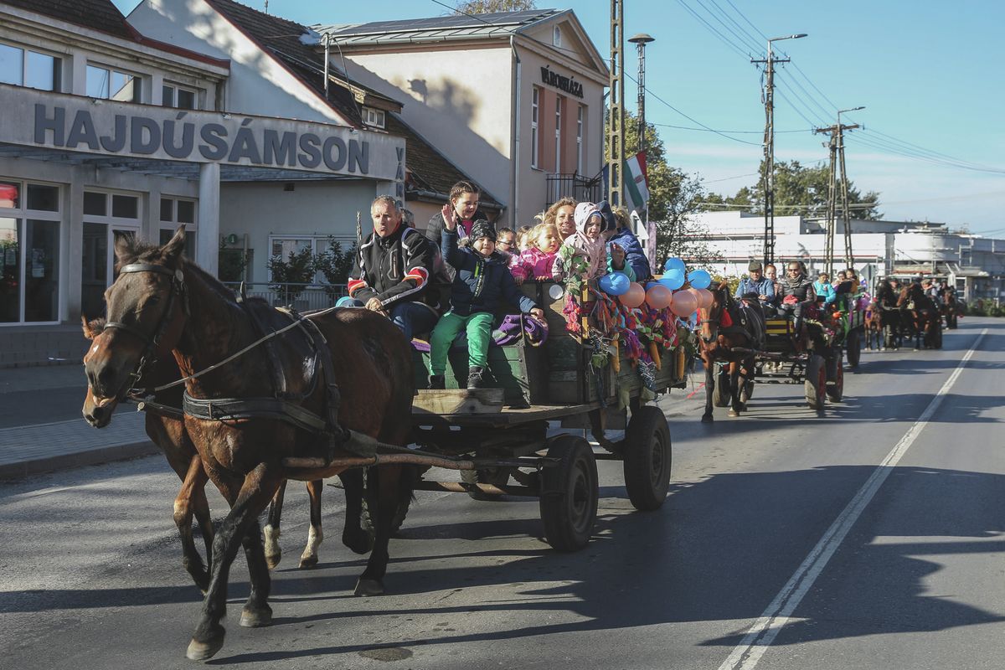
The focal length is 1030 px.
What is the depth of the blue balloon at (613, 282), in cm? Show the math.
Endpoints: (598, 284), (630, 284)
Real size ≈ 23.8 cm
Apparent size = 630 - 598 = 32 px
Depth = focal length × real size / apparent size = 1030 × 23.8 / 32 = 766.1 cm
